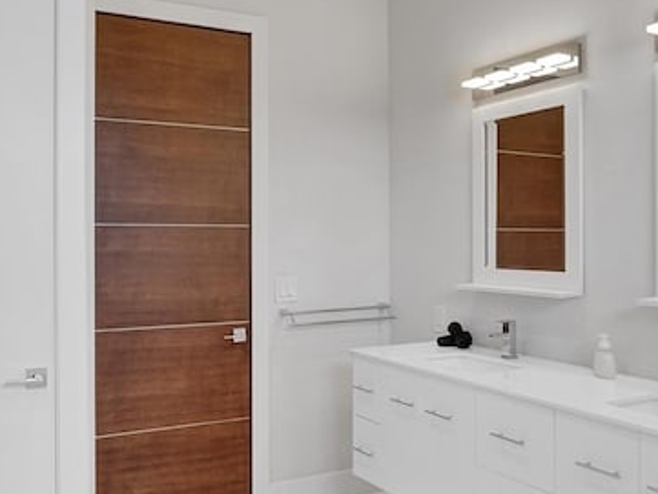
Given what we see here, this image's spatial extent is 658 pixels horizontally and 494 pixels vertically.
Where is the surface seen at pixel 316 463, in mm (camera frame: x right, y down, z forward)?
(-69, 1117, 3540)

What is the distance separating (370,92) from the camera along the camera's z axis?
12.1ft

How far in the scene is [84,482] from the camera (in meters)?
2.19

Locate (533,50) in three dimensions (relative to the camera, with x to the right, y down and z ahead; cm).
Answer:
(85, -82, 286)

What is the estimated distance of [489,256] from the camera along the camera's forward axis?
306 centimetres

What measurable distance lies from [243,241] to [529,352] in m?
1.41

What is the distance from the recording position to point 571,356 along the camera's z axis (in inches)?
106

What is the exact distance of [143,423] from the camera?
308cm

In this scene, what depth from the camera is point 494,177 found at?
3.04 meters

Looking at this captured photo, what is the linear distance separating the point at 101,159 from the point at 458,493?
2.01m

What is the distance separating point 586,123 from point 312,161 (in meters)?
1.39

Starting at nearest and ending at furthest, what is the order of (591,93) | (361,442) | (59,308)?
(59,308), (591,93), (361,442)

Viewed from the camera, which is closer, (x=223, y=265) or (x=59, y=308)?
(x=59, y=308)

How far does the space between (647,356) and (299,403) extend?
5.63 feet

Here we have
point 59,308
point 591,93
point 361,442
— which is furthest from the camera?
point 361,442

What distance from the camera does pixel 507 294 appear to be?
2.98m

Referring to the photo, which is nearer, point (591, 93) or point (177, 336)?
point (591, 93)

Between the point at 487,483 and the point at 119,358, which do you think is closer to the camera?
the point at 487,483

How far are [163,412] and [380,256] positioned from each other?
1398 mm

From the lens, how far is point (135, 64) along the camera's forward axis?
10.0ft

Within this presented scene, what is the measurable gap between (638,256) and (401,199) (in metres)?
1.44

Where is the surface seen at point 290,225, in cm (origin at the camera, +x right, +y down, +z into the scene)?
(-20, -11, 345)

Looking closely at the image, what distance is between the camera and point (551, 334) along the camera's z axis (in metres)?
2.78
